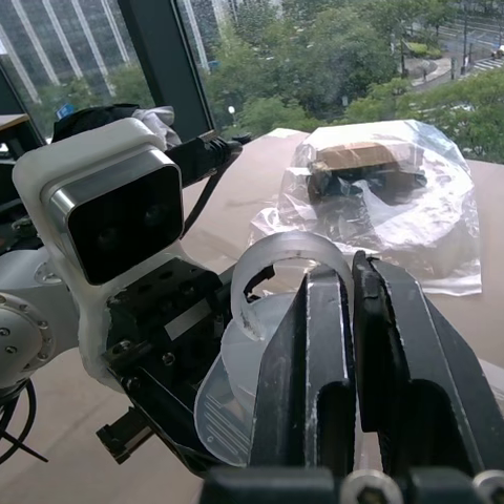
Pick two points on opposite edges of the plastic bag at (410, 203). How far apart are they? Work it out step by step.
Actual size ≈ 23.8 cm
Edges: (287, 169), (478, 222)
Apparent size = √((478 - 287)² + (222 - 169)²) = 198 px
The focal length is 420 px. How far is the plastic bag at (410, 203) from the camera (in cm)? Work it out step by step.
Distance from the camera = focal length · actual size / apparent size = 420 · 23.8 / 198 = 50.5 cm
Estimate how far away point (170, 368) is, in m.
0.15
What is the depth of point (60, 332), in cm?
21.8
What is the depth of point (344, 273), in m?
0.09
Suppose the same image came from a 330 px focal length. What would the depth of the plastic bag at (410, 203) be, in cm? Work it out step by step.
Distance from the camera = focal length · actual size / apparent size = 330 · 23.8 / 198 = 39.7 cm
